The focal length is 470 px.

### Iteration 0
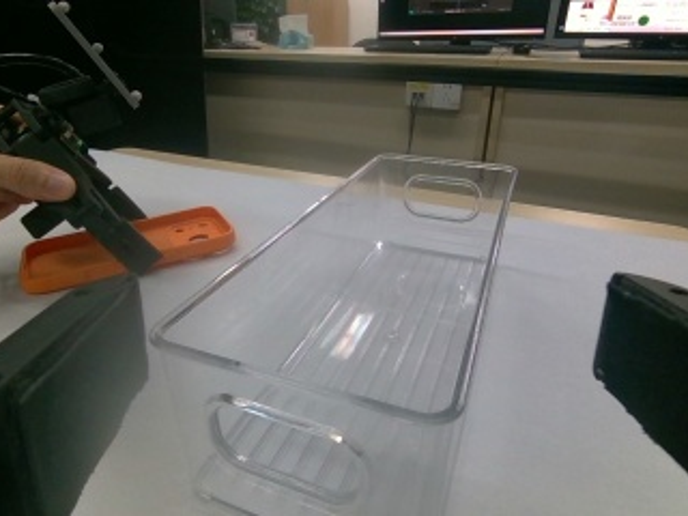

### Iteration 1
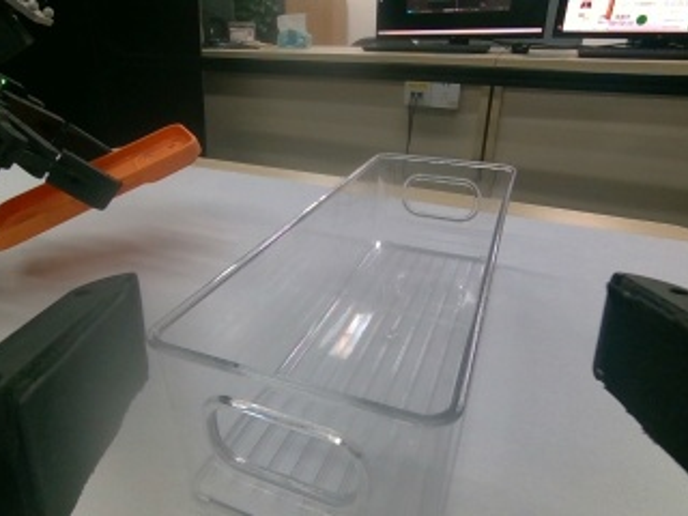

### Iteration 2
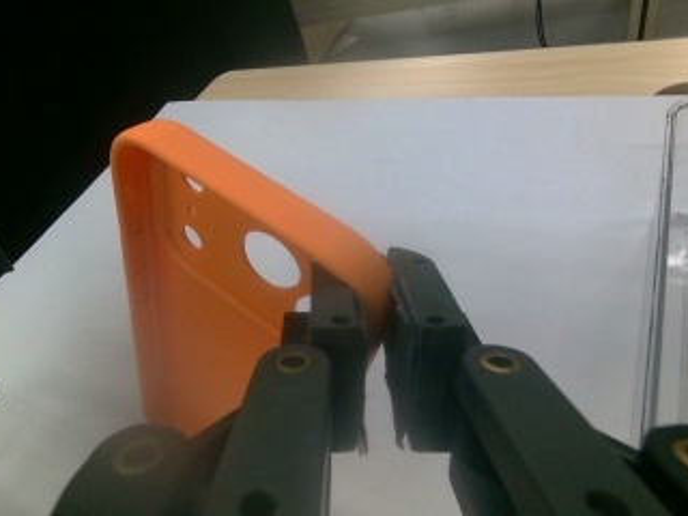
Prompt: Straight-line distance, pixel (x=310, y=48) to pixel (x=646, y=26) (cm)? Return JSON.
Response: {"answer_cm": 120.4}

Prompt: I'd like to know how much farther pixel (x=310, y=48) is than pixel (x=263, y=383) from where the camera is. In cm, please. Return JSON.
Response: {"answer_cm": 191.5}

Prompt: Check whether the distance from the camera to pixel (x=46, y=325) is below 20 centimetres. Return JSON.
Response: {"answer": false}

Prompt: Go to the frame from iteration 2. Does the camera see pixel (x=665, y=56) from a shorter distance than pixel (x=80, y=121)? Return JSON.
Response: {"answer": true}

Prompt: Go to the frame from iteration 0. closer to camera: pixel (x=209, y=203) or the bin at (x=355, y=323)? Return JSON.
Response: {"answer": "bin at (x=355, y=323)"}

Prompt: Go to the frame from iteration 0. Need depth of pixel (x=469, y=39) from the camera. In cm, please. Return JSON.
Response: {"answer_cm": 172.3}

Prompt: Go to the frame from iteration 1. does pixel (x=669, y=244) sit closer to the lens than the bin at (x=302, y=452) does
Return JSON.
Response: {"answer": false}

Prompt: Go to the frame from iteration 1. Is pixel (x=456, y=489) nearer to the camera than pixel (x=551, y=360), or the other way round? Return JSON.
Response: {"answer": "pixel (x=456, y=489)"}

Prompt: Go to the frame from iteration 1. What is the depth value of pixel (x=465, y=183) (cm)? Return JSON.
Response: {"answer_cm": 34.0}

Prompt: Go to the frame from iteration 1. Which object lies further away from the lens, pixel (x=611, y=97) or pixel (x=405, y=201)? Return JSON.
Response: {"answer": "pixel (x=611, y=97)"}

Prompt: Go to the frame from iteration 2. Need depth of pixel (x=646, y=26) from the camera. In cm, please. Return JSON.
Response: {"answer_cm": 133.9}

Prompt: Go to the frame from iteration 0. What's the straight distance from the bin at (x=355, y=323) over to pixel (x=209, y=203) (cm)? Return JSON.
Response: {"answer_cm": 25.0}

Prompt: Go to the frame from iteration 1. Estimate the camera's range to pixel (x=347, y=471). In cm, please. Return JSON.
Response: {"answer_cm": 19.0}

